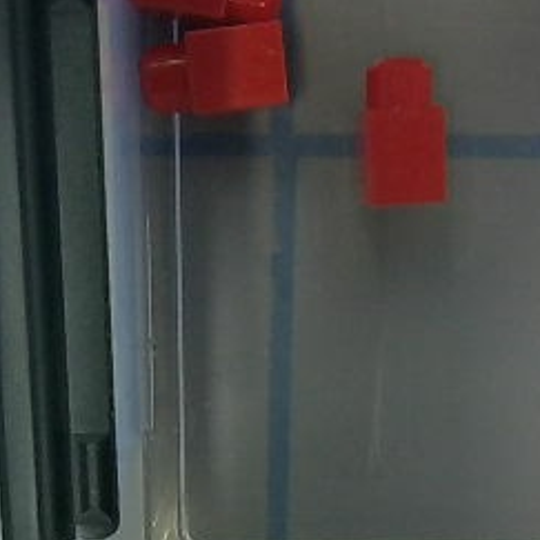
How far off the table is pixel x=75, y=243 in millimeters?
170 mm
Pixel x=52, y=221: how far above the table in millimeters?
172 mm
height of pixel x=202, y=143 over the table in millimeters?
0 mm
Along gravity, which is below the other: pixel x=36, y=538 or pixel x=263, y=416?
pixel x=263, y=416
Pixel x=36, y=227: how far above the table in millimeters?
175 mm
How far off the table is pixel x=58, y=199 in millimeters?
171 mm
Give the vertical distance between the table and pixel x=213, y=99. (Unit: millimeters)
38 mm
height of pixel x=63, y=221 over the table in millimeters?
170 mm
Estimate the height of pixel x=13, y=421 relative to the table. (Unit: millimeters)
176 mm
